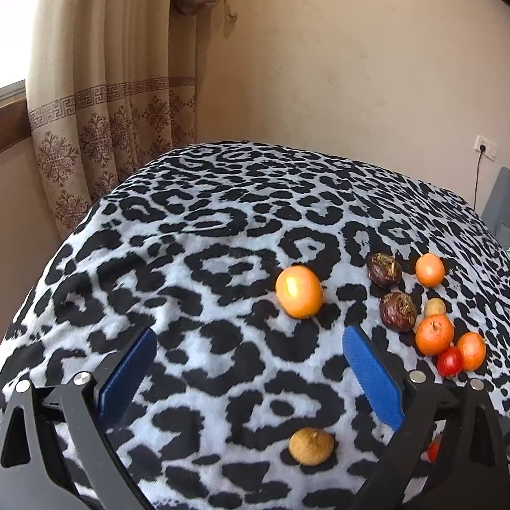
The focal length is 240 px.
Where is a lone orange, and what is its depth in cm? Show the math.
Position in the image: (299, 291)
Endpoints: (291, 266), (307, 318)
Size in pixels = √((307 − 291)² + (318 − 266)²) = 54 px
Physical size ≈ 4.4 cm
Depth = focal length × physical size / size in pixels = 240 × 4.4 / 54 = 19.6 cm
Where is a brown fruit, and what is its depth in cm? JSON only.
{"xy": [311, 446], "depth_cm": 10.6}
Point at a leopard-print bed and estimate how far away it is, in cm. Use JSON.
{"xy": [213, 243], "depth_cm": 23.9}
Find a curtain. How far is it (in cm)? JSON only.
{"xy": [107, 118], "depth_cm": 44.2}
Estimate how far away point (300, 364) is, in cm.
16.6
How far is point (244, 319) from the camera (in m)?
0.190
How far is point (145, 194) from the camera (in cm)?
29.3
